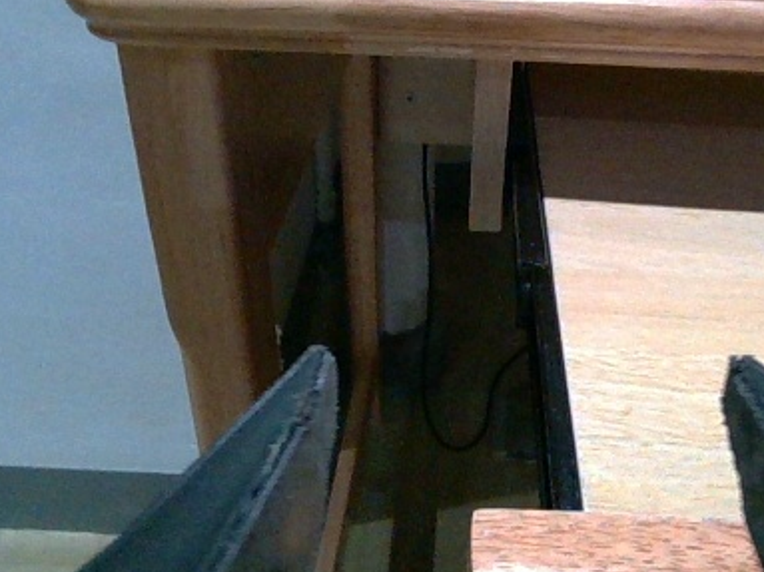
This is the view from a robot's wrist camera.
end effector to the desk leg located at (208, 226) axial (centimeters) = 21
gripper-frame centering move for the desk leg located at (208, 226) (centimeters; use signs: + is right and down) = [-11, 10]
